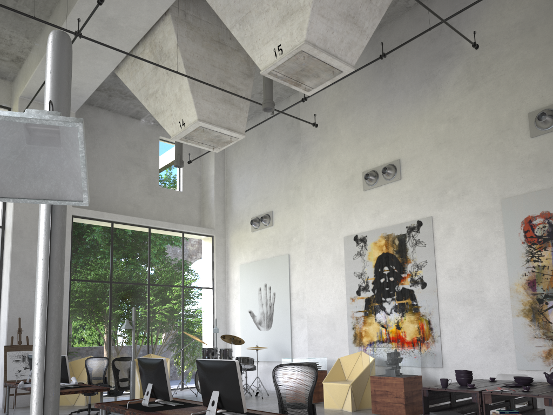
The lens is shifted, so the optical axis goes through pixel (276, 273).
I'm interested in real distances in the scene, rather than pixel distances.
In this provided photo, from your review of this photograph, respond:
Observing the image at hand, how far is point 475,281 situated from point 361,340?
294 centimetres

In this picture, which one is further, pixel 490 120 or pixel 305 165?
pixel 305 165

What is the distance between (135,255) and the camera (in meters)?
33.1

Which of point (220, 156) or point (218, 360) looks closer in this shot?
point (218, 360)

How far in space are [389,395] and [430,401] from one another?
2.44 m

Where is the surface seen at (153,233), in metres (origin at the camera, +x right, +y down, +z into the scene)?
(-8.98, -2.95, 34.67)

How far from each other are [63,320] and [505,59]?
11.5 meters

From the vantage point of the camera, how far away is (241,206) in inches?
608

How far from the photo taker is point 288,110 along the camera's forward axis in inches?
552

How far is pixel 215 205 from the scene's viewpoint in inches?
625

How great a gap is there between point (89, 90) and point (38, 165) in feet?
9.06

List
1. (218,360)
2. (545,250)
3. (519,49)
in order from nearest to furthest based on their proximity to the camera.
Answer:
(218,360) < (545,250) < (519,49)

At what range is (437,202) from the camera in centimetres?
957

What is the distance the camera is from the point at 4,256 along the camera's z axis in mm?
12188

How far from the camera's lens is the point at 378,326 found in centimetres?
1043

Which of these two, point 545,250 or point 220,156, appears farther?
point 220,156

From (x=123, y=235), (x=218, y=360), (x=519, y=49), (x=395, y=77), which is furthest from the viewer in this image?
(x=123, y=235)

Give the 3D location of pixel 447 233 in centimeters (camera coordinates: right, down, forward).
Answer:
(338, -79, 935)

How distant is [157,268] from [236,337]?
23.1 metres

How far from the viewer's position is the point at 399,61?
10.5 metres

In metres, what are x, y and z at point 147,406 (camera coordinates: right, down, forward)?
(-1.47, 1.51, 5.40)

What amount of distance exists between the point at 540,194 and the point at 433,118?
282cm

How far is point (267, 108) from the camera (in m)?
8.69
